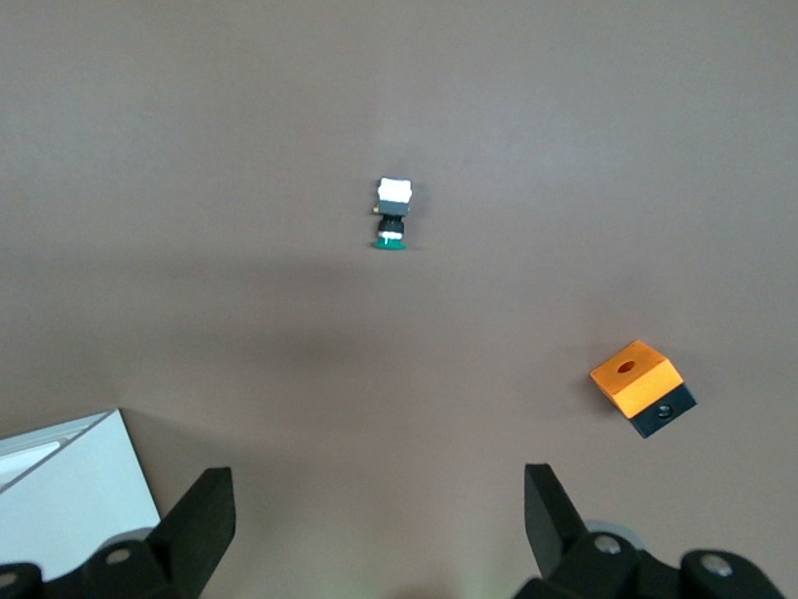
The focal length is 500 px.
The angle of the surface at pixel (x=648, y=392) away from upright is 89 degrees.
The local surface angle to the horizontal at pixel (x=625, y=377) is 89 degrees.
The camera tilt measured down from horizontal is 78 degrees.
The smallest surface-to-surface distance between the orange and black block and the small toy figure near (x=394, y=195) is 10.5 inches.
